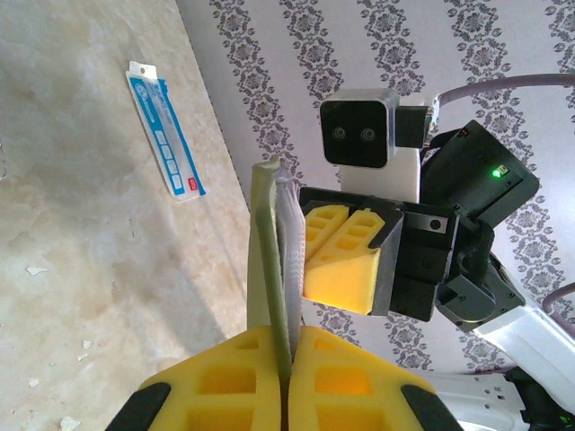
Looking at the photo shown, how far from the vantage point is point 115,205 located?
358 mm

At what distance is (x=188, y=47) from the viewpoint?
2.091ft

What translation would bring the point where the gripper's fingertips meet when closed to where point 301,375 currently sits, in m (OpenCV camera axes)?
(0.003, -0.004, -0.027)

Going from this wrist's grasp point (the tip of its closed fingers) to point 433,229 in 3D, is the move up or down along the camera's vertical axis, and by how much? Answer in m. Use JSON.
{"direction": "up", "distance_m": 0.028}

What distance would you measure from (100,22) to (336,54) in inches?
16.09

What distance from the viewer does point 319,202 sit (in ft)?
0.703

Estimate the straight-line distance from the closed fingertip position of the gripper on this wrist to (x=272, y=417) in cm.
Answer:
3.9

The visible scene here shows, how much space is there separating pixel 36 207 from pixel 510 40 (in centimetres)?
71.8

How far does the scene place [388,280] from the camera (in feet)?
0.606

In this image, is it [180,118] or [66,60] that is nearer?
[66,60]

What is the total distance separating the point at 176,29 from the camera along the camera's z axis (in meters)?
0.610

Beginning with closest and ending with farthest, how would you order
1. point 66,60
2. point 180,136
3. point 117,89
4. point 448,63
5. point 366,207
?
point 366,207
point 66,60
point 117,89
point 180,136
point 448,63

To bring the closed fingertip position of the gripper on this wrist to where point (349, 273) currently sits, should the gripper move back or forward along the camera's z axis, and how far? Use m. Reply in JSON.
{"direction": "forward", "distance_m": 0.066}

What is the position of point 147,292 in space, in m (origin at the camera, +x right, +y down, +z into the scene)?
(-0.139, 0.077, 0.366)

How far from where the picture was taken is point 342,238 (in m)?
0.175

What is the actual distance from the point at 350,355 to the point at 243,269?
518mm

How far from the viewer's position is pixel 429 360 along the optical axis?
737 mm

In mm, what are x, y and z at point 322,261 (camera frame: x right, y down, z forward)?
(18, 20, 161)

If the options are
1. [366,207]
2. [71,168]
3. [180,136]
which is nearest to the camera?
[366,207]

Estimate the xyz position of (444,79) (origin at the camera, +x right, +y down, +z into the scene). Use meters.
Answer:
(0.289, -0.247, 0.623)

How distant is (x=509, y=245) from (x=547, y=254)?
6.4 centimetres

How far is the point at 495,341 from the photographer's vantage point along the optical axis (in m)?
0.325

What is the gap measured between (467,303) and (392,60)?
506 mm

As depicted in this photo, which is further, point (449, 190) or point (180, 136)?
point (180, 136)

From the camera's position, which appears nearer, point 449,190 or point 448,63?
point 449,190

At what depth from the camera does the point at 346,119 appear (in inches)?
8.06

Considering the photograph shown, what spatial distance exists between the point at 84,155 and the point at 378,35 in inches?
21.44
